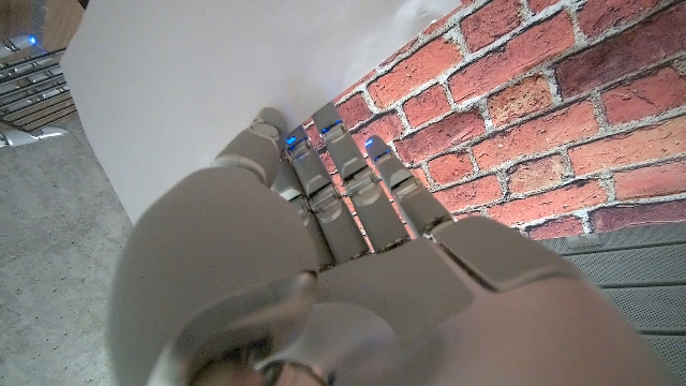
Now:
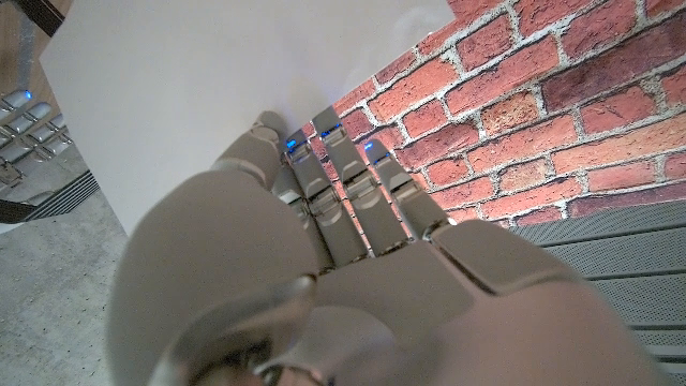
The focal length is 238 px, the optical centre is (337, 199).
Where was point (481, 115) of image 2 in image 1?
[488, 102]
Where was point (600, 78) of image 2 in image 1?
[624, 59]
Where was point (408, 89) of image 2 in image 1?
[410, 72]
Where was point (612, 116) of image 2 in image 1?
[641, 102]
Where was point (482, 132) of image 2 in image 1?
[489, 122]
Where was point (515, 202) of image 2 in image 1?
[526, 207]
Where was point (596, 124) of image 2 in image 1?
[621, 113]
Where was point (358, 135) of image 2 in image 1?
[357, 123]
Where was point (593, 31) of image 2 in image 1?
[614, 6]
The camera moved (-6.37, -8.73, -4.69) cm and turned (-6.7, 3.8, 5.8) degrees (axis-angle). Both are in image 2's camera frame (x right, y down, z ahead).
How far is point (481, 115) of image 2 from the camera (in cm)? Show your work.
In image 1: (488, 102)
Lens distortion: small, but non-square pixels can throw off triangulation
Estimated depth: about 48.9 cm
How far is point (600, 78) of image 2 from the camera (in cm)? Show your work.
In image 1: (624, 59)
Lens distortion: small, but non-square pixels can throw off triangulation
Estimated depth: about 40.0 cm
